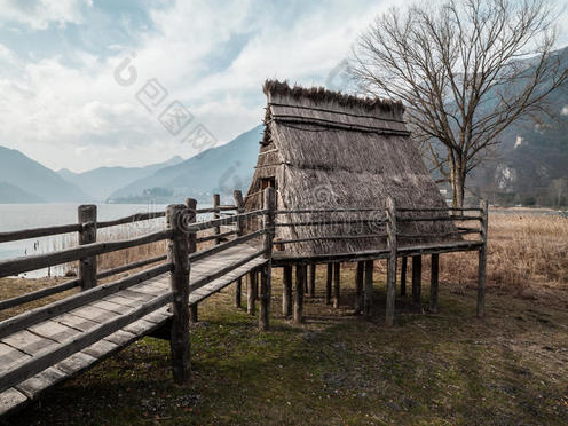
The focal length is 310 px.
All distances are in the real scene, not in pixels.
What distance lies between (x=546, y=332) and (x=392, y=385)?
6.02 m

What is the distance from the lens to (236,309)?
8596 millimetres

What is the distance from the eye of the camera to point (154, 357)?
4.96m

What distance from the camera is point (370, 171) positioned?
1022 centimetres

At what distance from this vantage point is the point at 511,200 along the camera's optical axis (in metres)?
69.0

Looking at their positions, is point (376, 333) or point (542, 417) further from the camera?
point (376, 333)

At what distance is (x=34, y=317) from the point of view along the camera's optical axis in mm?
2674

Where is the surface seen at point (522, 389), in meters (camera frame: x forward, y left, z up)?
(5.72, -4.11, -3.05)

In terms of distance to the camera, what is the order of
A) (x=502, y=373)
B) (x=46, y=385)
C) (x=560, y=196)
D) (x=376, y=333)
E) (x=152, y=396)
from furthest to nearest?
(x=560, y=196), (x=376, y=333), (x=502, y=373), (x=152, y=396), (x=46, y=385)

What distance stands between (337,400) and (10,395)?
3.96 meters

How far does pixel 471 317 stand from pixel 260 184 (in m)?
7.81

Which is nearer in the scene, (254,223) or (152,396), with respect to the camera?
(152,396)

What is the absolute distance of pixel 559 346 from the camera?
7.80 m

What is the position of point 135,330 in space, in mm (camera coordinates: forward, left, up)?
(3670, 1778, -1397)

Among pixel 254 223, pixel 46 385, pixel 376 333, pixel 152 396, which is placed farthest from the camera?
pixel 254 223

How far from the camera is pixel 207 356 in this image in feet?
17.6

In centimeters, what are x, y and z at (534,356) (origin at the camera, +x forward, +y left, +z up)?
(715, -538, -309)

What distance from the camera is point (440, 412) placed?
480cm

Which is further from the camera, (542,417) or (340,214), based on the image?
(340,214)

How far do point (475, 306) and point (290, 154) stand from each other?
7837 millimetres

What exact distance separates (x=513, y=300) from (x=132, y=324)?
12501mm

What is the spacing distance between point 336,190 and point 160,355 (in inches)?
238

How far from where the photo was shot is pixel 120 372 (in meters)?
4.37
